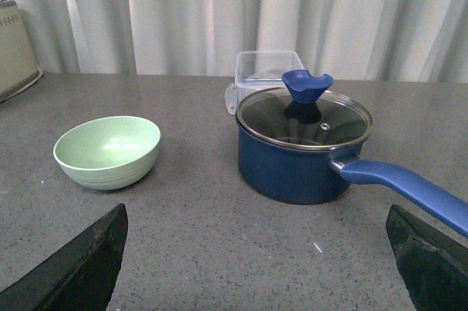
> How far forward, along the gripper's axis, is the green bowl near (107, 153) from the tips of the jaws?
around 0.31 meters
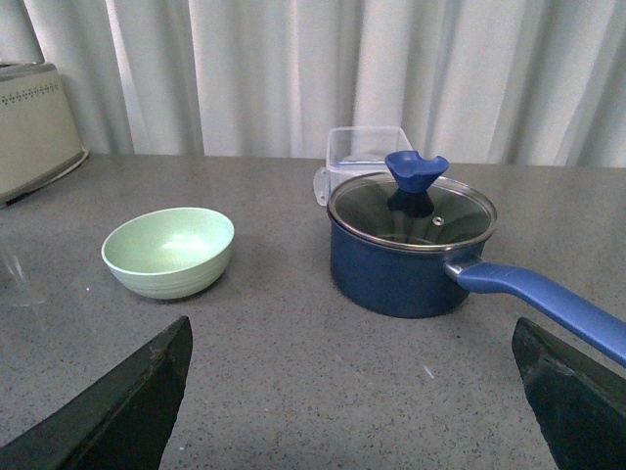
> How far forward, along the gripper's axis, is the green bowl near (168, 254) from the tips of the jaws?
around 0.31 meters
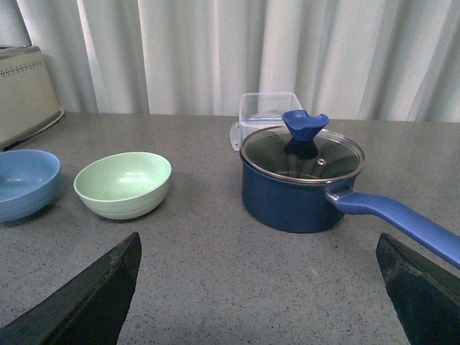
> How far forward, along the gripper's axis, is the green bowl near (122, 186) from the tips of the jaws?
around 0.31 meters
